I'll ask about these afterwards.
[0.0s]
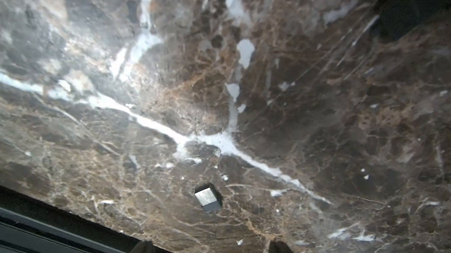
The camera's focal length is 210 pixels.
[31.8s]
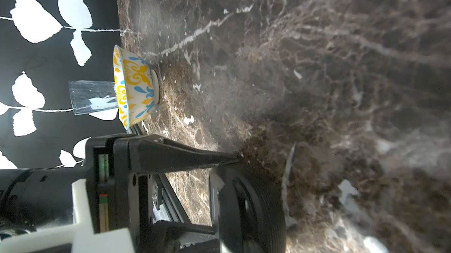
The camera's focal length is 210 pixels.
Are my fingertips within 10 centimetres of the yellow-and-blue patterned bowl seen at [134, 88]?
No.
